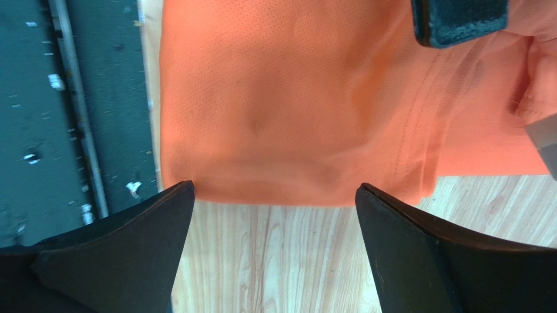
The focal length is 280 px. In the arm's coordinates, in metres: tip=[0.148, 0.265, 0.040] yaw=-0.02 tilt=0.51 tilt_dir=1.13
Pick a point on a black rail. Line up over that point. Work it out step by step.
Black rail: pixel (74, 130)
Going straight down, the gripper lands at: (266, 172)
Error right in the picture: about -0.100 m
Error up in the picture: about 0.031 m
Picture right, in the arm's axes = (cos(yaw), sin(yaw)) = (cos(-0.02), sin(-0.02)) = (1.000, -0.020)
Picture up, in the arm's axes = (-sin(yaw), cos(yaw)) = (0.020, 1.000)
Move = error right * picture right + error up * picture up = -0.100 * (1.000, -0.020) + 0.031 * (0.020, 1.000) = (-0.099, 0.033) m
New position = tip + move = (0.148, 0.265) + (-0.099, 0.033) = (0.049, 0.298) m
Length of the move = sqrt((-0.099)^2 + 0.033^2) = 0.104 m
Already lined up (within 0.02 m)? 0.104 >= 0.02, so no
